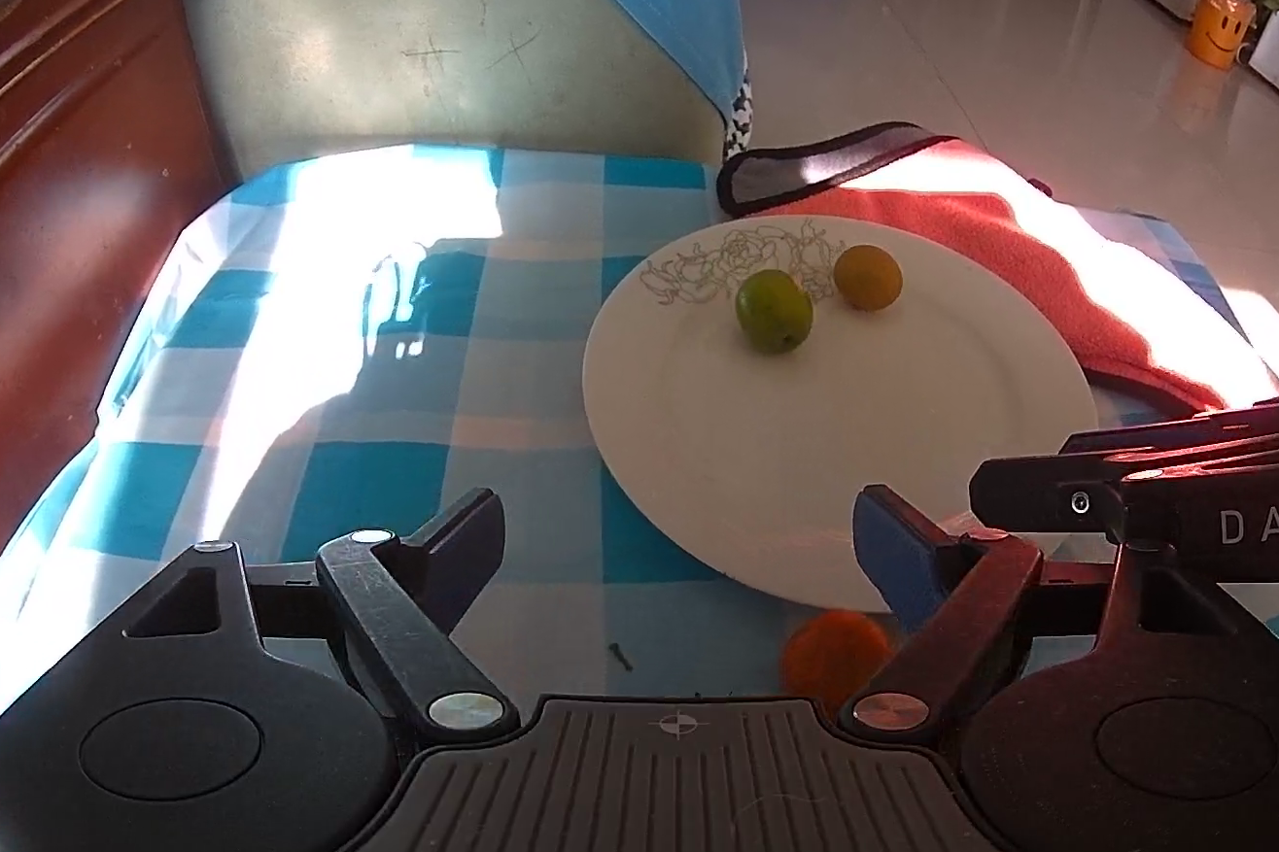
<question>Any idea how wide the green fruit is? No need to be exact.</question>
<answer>The green fruit is roughly 3 centimeters across.</answer>
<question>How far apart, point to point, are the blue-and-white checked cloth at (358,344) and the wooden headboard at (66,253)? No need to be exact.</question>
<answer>The wooden headboard at (66,253) lies at a distance from the blue-and-white checked cloth at (358,344) of about 15 centimeters.</answer>
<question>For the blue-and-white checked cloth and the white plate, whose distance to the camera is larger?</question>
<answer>Between the blue-and-white checked cloth and the white plate, the one lying at greater depth is the blue-and-white checked cloth.</answer>
